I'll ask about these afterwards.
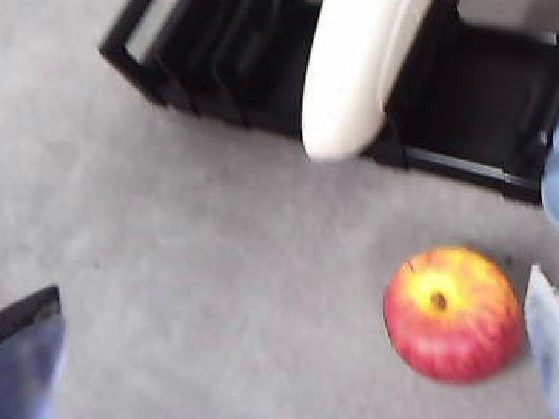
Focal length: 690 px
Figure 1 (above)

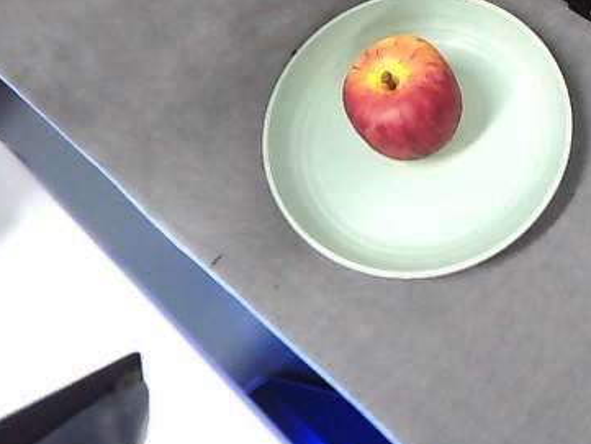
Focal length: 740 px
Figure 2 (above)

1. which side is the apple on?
right
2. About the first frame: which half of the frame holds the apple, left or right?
right
